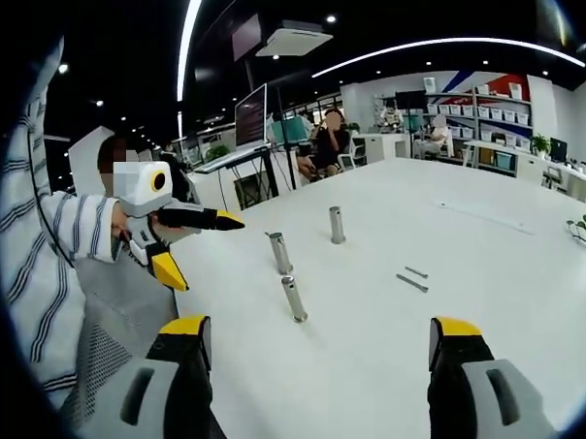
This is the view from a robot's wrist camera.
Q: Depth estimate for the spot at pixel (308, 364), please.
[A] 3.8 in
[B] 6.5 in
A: [B]
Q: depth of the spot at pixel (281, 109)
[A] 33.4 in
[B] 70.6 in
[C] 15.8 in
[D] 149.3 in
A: [B]
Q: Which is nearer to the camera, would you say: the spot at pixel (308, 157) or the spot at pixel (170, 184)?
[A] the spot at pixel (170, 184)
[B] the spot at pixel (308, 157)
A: [A]
